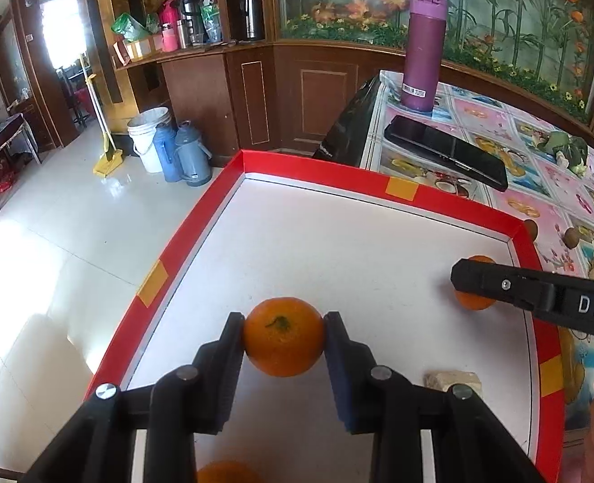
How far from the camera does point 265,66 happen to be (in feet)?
3.901

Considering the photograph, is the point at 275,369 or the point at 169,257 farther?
the point at 169,257

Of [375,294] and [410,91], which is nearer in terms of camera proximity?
[375,294]

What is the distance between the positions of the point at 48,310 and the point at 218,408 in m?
1.579

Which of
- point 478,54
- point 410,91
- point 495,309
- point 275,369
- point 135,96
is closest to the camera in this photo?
point 275,369

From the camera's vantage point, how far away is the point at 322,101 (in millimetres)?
1283

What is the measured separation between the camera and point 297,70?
46.91 inches

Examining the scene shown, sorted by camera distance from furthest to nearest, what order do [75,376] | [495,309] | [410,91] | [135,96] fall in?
[135,96] > [75,376] > [410,91] > [495,309]

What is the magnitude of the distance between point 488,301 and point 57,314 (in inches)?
62.12

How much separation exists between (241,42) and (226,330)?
1513 millimetres

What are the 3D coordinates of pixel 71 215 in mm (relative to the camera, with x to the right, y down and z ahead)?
(-1542, -194, 1431)

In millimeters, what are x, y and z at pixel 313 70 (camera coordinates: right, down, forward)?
(91, -835, 1168)

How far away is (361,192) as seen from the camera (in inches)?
8.73

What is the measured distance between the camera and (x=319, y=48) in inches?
42.10

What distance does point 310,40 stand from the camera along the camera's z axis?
107.4cm

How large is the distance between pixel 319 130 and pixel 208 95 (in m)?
0.623

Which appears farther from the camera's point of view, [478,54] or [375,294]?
[478,54]

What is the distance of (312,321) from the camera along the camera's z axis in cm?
10.9

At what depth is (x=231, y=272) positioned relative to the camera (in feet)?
0.565

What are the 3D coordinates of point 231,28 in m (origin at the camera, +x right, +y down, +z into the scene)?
(-0.319, -1.097, 1.086)

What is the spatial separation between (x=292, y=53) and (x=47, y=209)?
207.1cm

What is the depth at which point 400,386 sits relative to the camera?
0.228 feet

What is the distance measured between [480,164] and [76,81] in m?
3.965
